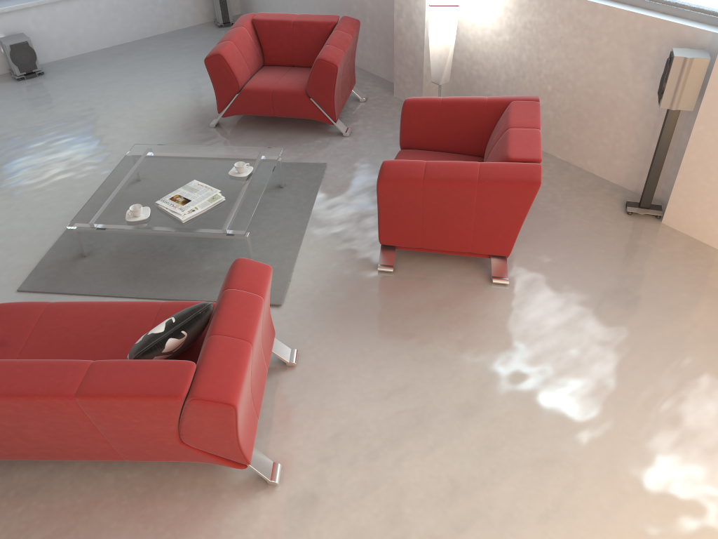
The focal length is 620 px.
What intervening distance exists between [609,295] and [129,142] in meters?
4.09

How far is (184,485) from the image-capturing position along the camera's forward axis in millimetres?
2811

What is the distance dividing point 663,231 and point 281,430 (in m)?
2.87

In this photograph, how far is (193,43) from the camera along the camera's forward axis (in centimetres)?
732

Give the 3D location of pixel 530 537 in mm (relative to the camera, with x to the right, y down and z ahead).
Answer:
(709, 1108, 2570)

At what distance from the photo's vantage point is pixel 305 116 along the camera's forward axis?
17.4 ft

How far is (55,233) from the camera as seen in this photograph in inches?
173

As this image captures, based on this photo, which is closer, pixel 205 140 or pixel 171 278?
pixel 171 278

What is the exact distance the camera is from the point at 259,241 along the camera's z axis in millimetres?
4219

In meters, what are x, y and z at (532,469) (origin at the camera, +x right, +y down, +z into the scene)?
(0.79, 0.90, 2.82)

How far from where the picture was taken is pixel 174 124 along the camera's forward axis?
18.6 ft

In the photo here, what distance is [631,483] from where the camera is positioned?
2744mm

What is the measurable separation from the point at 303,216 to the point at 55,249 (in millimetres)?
1694

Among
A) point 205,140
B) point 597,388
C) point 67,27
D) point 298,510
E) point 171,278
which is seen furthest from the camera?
point 67,27

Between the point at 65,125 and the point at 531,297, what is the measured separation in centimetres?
450

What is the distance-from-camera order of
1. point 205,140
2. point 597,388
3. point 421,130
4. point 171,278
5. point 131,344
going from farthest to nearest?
point 205,140
point 421,130
point 171,278
point 597,388
point 131,344

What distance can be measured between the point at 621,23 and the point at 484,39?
1235 mm

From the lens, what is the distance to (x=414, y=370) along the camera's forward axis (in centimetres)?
329

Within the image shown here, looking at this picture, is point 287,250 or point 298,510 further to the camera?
point 287,250

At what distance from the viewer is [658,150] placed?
404 centimetres

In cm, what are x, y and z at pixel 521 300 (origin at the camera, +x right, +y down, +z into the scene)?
(96, 18, 369)

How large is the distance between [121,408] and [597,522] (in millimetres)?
1988

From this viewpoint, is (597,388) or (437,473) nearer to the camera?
(437,473)
